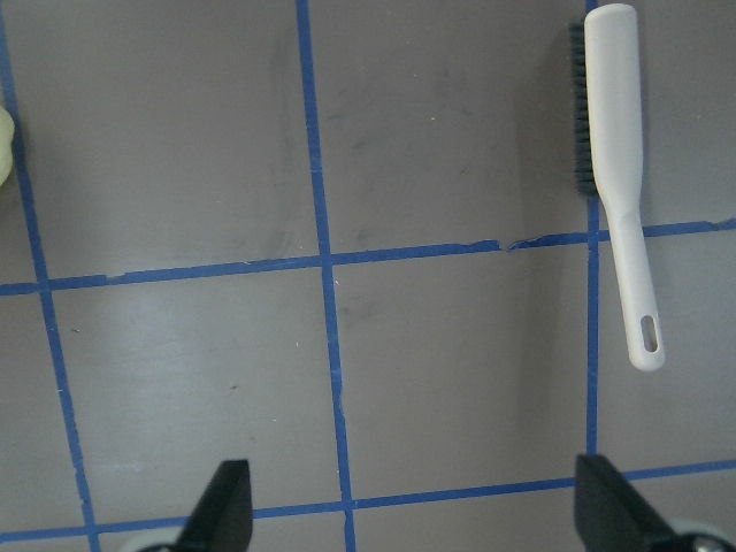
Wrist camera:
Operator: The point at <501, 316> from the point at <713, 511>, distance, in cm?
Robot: roughly 30.5 cm
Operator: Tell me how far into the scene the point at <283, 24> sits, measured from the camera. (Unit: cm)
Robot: About 42.7 cm from the camera.
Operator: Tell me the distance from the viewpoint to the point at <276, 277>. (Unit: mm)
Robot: 466 mm or so.
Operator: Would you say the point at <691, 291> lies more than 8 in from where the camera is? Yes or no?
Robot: yes
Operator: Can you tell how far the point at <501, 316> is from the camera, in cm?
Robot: Close to 48.2 cm.
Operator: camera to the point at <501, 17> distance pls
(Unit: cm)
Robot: Estimated at 43.3 cm.
